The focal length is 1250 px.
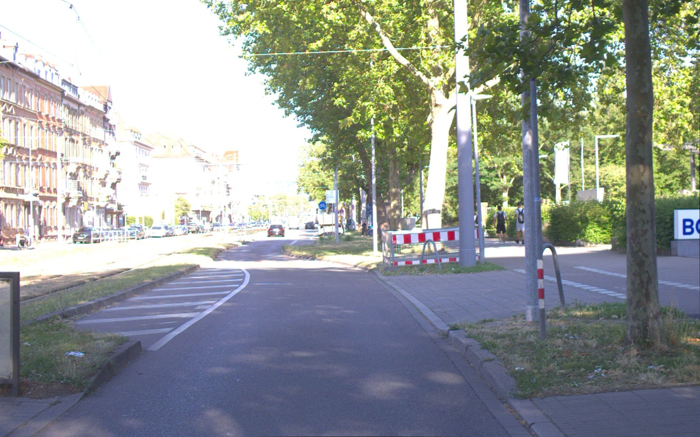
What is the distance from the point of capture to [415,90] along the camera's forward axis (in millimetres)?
43677

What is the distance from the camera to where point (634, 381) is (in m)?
10.1

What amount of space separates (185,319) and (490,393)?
8.19 metres

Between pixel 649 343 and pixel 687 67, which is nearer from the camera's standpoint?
pixel 649 343

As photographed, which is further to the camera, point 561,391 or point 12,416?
point 561,391

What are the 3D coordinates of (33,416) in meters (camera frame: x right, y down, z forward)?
(-2.25, 1.44, 8.93)

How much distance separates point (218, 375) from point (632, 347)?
385 centimetres

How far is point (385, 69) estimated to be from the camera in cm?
4459

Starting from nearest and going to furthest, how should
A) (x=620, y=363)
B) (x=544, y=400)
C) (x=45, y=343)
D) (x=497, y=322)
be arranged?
(x=544, y=400) → (x=620, y=363) → (x=45, y=343) → (x=497, y=322)

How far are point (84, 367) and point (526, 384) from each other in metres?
3.61

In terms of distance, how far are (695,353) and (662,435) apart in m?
3.49

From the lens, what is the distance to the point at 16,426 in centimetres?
849

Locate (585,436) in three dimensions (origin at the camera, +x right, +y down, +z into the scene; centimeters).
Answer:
(152, 142, 801)

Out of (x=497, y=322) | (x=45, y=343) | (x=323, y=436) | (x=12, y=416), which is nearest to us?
(x=323, y=436)

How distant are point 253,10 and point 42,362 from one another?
2831 cm

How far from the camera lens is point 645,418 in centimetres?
859

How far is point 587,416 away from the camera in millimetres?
8635

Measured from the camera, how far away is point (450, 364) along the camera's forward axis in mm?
11880

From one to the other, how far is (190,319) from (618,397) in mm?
9133

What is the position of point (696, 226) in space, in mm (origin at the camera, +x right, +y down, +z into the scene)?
(9448, 331, 33819)

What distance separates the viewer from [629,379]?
1012cm

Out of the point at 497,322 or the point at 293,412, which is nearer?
the point at 293,412

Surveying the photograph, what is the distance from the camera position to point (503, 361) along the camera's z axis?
11.0m
